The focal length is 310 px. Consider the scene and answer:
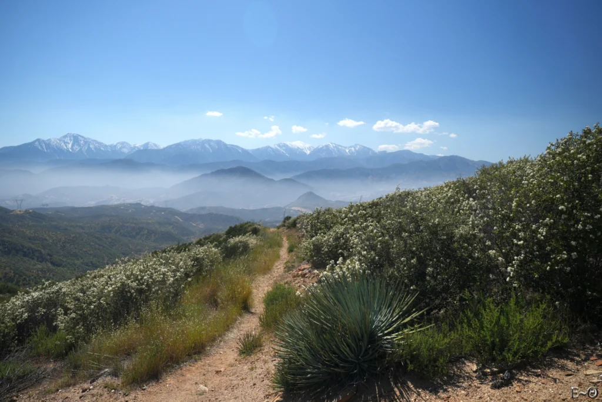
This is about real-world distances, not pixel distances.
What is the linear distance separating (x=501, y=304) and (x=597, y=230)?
1.52 metres

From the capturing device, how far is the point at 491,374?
137 inches

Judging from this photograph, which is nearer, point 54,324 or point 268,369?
point 268,369

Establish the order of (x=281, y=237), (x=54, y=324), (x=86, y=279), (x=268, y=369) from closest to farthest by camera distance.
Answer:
(x=268, y=369) < (x=54, y=324) < (x=86, y=279) < (x=281, y=237)

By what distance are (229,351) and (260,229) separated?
19.4 meters

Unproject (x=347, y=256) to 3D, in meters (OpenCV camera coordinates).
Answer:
(1.47, 1.74, 9.59)

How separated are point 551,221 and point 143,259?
11678 millimetres

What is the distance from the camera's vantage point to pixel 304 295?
21.8 feet

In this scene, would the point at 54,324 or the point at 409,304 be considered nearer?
the point at 409,304

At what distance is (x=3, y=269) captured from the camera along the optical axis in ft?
193

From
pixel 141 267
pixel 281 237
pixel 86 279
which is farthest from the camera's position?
pixel 281 237

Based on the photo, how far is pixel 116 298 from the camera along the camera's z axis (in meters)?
7.68

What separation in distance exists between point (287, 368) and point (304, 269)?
7272 mm

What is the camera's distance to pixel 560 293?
430 centimetres

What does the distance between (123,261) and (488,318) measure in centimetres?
1250

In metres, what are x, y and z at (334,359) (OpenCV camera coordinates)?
(0.43, 2.00, 3.85)

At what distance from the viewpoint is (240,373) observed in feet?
17.9

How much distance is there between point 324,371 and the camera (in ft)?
13.1

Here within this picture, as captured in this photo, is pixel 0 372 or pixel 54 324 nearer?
pixel 0 372

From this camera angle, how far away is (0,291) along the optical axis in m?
19.4

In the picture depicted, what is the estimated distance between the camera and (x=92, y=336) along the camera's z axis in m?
6.68

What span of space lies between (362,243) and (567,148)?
4.26m

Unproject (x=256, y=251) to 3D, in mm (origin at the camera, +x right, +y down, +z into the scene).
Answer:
(-2288, 2606, 15734)
